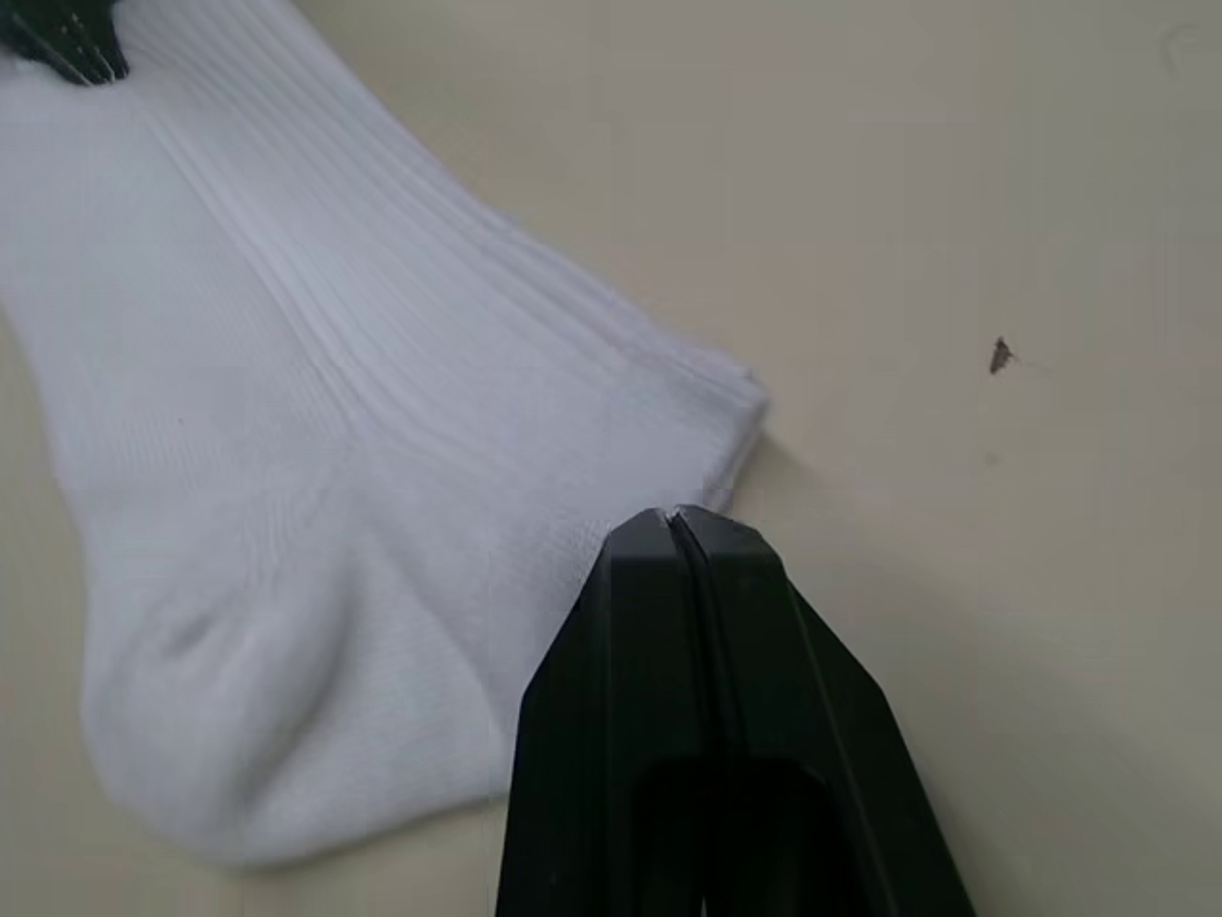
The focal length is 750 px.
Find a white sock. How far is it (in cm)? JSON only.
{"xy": [358, 428], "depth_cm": 11.4}
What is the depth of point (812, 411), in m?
0.114
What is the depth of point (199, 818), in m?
0.085
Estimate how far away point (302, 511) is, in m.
0.105
